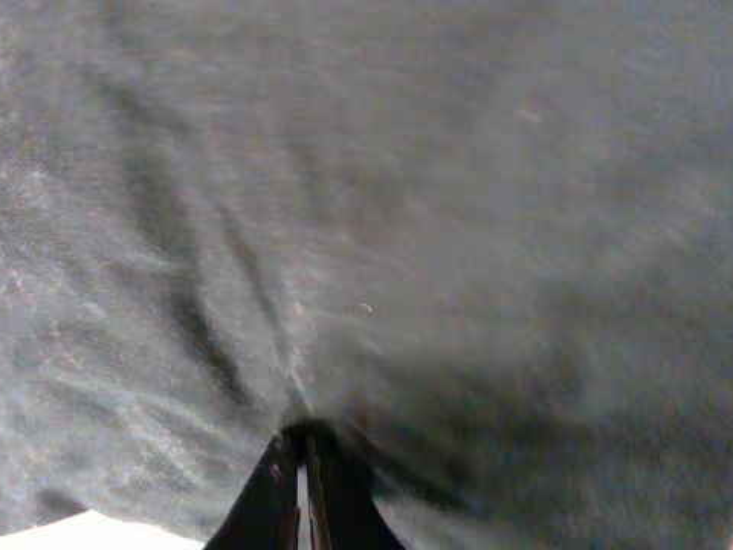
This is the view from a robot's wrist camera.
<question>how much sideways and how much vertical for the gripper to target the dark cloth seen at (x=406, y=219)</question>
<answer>1.2cm right, 5.1cm up</answer>
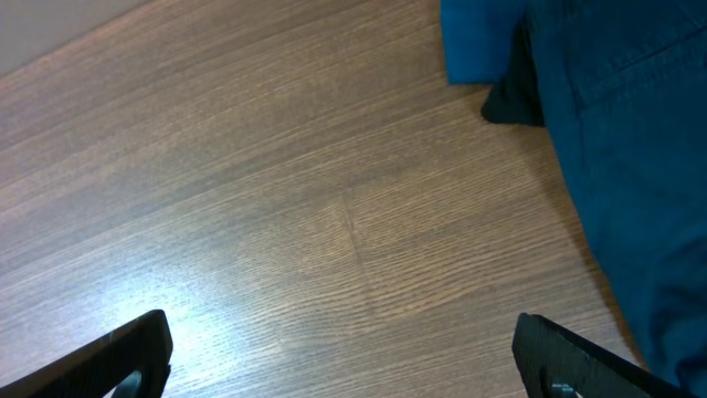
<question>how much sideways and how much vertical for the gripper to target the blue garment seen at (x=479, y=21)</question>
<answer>10.0cm right, 8.1cm up</answer>
